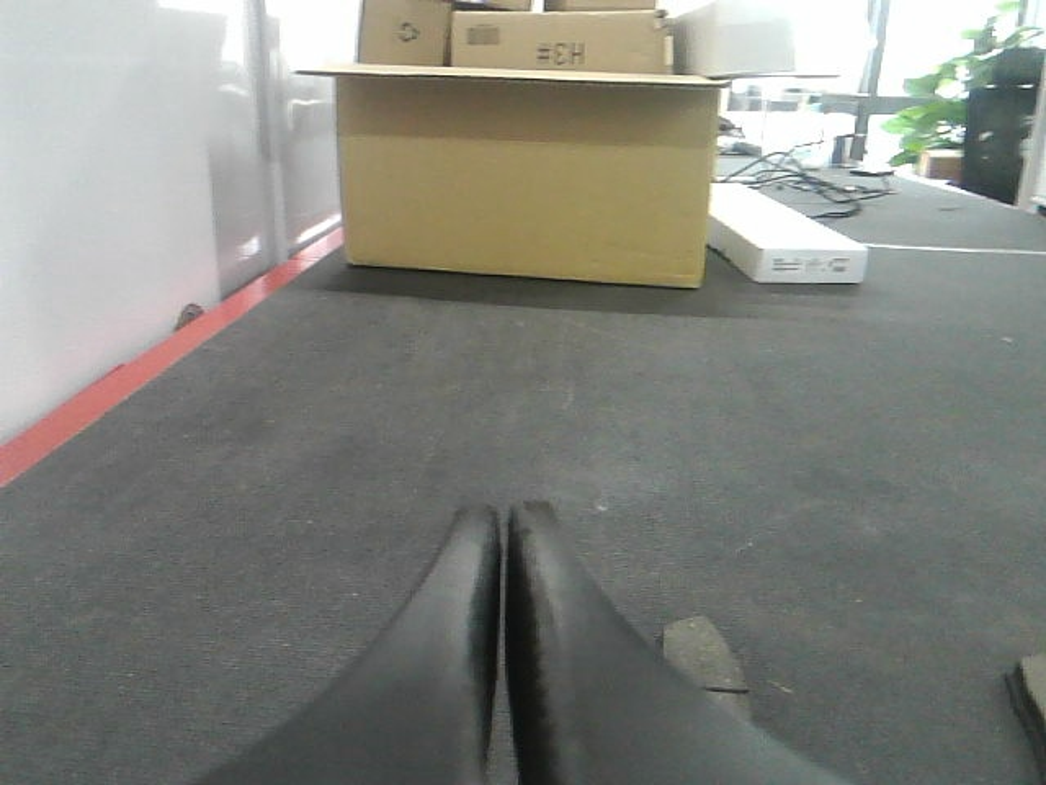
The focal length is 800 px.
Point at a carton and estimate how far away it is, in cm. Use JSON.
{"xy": [496, 172], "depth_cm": 95.9}
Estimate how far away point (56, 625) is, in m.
0.382
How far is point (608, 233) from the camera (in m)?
0.969
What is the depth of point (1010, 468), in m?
0.556
